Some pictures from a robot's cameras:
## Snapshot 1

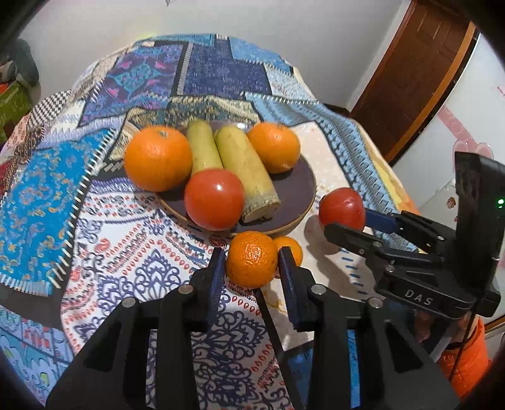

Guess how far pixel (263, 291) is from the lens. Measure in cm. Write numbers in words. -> fifteen centimetres
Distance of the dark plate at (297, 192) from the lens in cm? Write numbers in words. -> twenty-two centimetres
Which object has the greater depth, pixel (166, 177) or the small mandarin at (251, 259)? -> pixel (166, 177)
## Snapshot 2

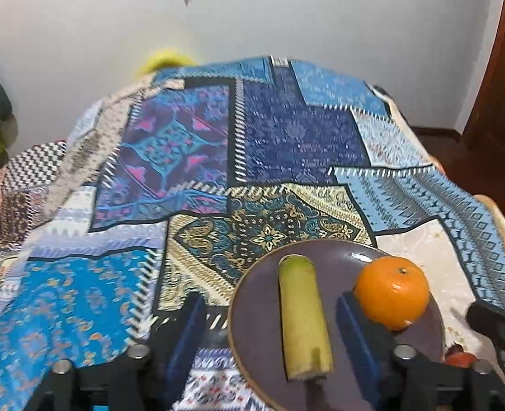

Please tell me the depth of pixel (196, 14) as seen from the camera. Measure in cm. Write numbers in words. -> one hundred two centimetres
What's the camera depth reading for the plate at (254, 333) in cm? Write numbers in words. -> twenty centimetres
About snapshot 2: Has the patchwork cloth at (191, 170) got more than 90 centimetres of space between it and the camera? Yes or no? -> no
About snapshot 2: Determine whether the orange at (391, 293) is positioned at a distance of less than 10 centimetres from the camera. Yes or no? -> no
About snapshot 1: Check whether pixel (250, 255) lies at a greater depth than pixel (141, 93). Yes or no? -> no
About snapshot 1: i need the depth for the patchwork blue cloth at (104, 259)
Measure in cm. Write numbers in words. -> twelve centimetres
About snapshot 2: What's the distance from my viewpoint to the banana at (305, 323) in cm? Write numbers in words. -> nineteen centimetres
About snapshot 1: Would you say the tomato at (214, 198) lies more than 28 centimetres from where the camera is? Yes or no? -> no
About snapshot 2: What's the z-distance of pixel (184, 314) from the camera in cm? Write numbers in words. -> nine centimetres
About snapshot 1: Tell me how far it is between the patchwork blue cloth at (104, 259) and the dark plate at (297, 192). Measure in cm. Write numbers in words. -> twenty-one centimetres
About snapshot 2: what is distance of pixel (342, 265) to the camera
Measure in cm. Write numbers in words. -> twenty-six centimetres
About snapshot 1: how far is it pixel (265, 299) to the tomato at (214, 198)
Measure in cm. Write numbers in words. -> nine centimetres
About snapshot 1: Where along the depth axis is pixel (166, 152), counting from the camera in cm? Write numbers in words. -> fourteen centimetres
